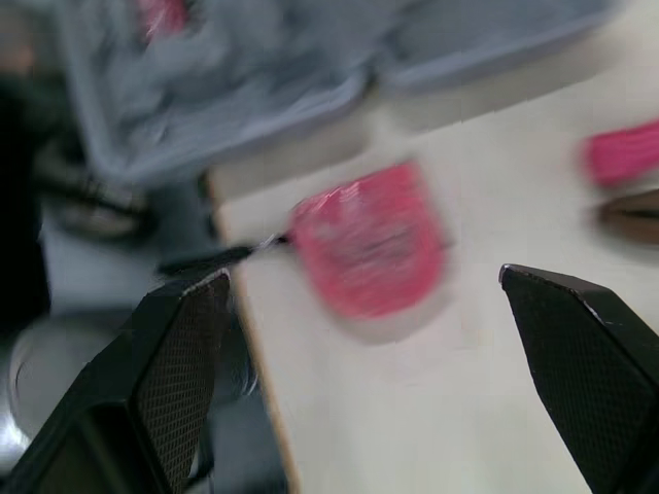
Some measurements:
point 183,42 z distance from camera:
0.18m
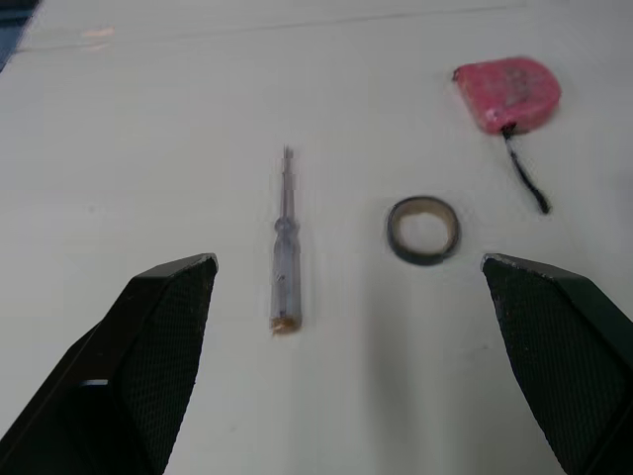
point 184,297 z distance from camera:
0.08m
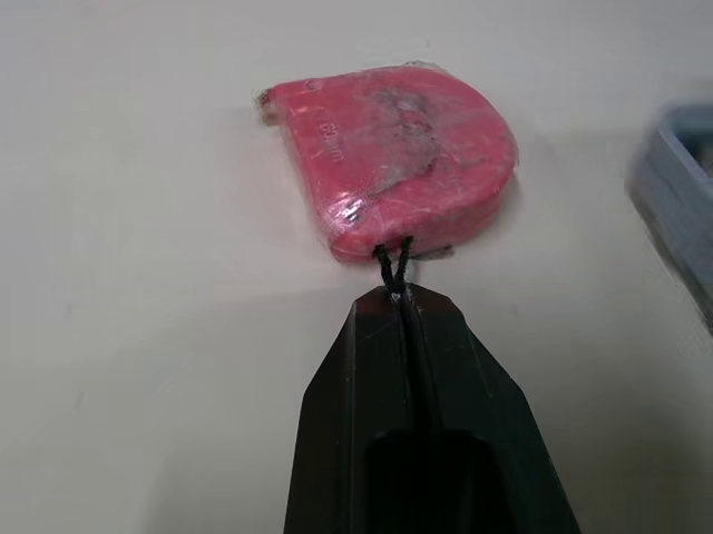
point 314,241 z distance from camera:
0.10m
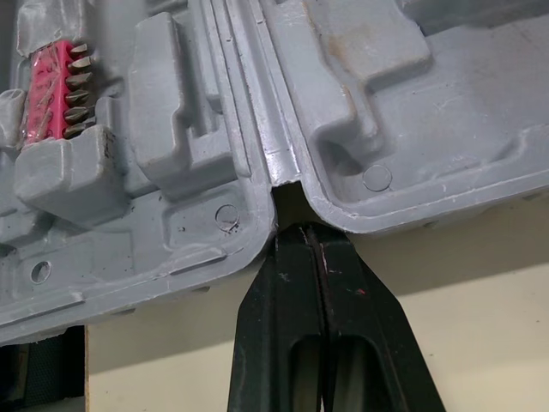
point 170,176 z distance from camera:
0.11m
